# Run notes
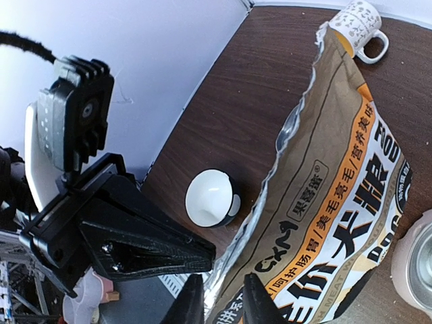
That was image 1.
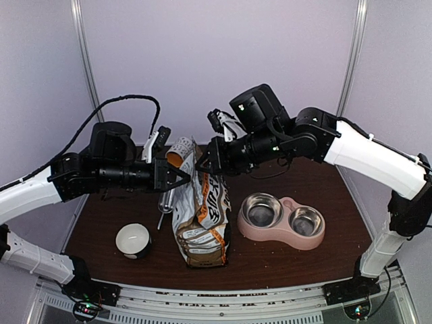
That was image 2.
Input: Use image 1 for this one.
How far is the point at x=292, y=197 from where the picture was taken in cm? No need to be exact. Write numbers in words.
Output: thirteen centimetres
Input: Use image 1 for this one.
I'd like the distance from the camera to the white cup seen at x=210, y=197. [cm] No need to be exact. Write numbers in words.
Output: forty-seven centimetres
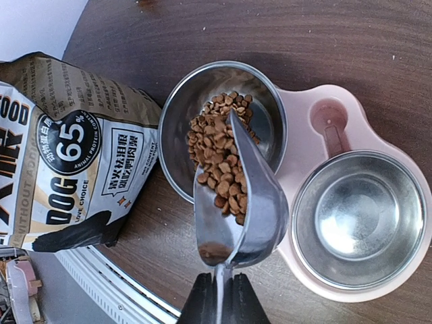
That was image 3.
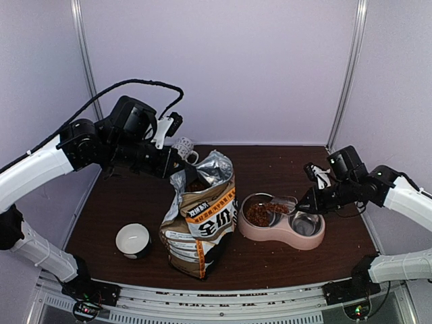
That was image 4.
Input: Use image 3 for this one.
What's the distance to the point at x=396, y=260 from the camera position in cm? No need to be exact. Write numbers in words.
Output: fourteen centimetres
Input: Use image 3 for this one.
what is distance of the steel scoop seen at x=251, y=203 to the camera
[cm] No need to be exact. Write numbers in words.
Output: nine centimetres
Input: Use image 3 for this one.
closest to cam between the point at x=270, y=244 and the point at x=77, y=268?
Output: the point at x=270, y=244
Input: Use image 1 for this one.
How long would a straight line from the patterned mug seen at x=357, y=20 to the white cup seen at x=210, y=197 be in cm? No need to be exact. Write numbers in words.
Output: forty-seven centimetres
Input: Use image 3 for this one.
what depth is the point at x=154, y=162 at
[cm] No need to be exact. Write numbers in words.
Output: twenty-nine centimetres
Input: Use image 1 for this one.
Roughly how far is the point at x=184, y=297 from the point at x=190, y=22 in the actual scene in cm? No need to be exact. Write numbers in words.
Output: sixty-nine centimetres
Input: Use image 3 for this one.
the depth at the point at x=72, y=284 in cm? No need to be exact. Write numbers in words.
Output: forty-one centimetres
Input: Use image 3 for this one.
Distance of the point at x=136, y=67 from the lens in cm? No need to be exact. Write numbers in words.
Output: thirty-seven centimetres
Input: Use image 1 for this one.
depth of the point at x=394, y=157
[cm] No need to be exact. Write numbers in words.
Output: sixteen centimetres
